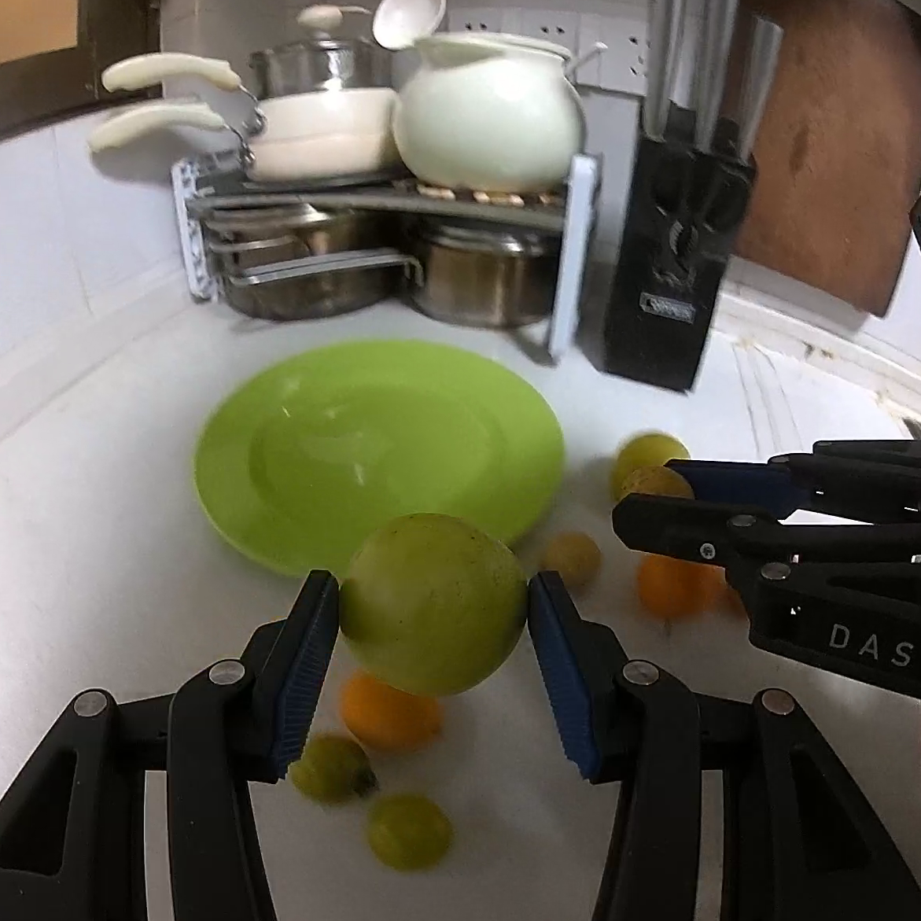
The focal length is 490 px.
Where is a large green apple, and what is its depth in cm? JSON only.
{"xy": [431, 592], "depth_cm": 10.4}
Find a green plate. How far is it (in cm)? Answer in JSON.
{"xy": [344, 440], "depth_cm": 30.2}
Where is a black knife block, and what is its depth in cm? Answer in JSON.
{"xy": [689, 198], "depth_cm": 26.2}
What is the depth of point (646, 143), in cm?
25.0
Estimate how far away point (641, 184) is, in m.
0.276
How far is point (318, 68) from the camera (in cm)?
32.2
